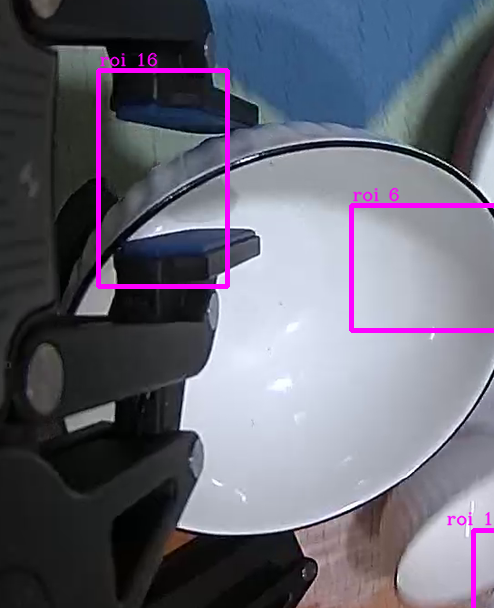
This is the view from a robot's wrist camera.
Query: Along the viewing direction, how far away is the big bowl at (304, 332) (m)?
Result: It's about 0.187 meters away.
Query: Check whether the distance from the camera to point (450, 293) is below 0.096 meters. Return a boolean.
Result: False
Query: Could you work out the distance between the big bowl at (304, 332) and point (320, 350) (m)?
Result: ~0.007 meters
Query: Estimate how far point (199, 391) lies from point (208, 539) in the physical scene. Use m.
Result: 0.049 meters
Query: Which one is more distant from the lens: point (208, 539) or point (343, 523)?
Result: That's point (343, 523).
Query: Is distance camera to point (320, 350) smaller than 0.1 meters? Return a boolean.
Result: False
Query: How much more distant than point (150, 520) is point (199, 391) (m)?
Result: By about 0.096 meters.
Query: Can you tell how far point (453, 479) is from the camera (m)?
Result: It's roughly 0.320 meters from the lens.
